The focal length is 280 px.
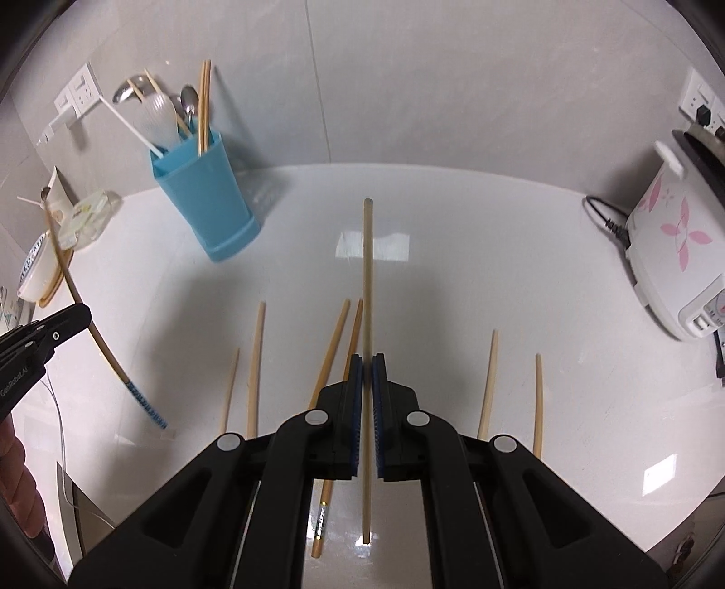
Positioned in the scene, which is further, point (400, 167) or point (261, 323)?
point (400, 167)

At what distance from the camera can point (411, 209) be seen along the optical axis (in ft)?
1.069

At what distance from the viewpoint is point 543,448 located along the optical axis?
0.186 metres

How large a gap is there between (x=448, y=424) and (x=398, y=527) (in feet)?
0.567

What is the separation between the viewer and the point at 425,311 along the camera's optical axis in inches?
10.22

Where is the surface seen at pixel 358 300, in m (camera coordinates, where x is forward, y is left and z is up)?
(0.269, 0.011, -0.005)

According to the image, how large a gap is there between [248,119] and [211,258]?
7.96 inches

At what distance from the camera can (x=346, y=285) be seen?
0.278 m

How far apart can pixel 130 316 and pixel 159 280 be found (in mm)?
68

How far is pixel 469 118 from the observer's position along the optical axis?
28.6cm

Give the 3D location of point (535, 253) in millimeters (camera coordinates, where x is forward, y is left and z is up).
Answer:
(288, -198, 50)

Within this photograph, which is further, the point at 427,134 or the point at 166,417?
the point at 427,134

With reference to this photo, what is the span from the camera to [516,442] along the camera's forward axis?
2.54 inches

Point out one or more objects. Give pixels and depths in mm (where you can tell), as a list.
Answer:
- pale chopstick (367, 281)
- white tabletop (453, 281): 274 mm

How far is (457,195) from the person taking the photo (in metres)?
0.336

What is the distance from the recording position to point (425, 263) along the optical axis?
0.939 ft

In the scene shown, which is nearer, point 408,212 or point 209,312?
point 209,312

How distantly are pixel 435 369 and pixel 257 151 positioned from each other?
15.10 inches
